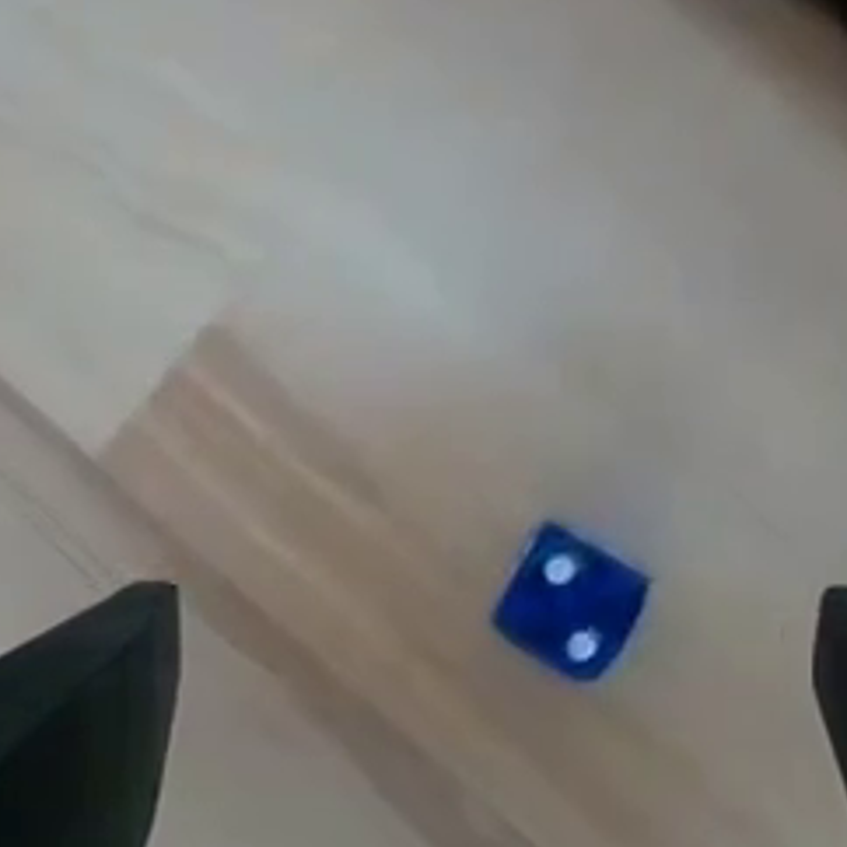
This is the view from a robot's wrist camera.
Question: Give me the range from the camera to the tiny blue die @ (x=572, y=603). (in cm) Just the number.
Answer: 12.1

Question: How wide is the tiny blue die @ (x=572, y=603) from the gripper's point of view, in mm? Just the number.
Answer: 14

